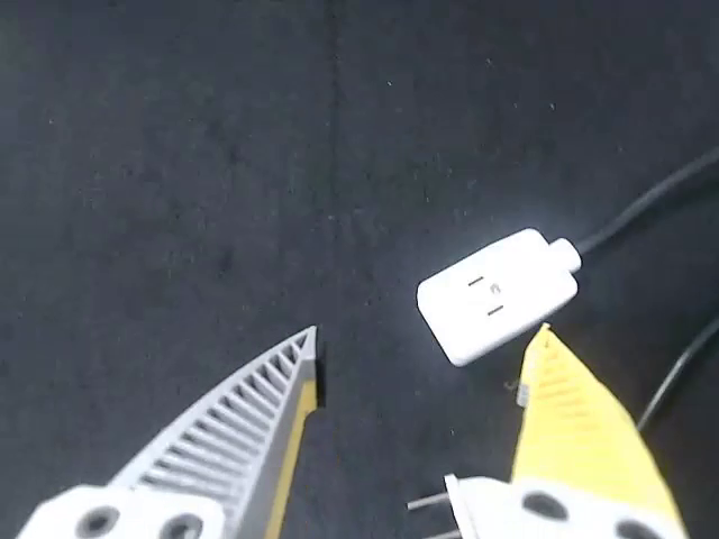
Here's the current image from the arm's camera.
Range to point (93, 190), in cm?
From the viewpoint of this photo, point (93, 190) is 26.6 cm away.
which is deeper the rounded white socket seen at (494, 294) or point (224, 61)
In terms of distance to the camera, between the rounded white socket seen at (494, 294) and point (224, 61) the larger belongs to point (224, 61).
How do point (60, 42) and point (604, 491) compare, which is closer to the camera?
Point (60, 42) and point (604, 491) differ in depth, and the closer of them is point (604, 491).
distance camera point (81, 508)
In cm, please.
In this image, the depth of point (81, 508) is roughly 7.1 cm.
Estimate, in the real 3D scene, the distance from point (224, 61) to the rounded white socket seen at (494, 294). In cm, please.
Point (224, 61) and the rounded white socket seen at (494, 294) sit about 18.5 cm from each other.
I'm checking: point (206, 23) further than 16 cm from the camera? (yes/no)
yes
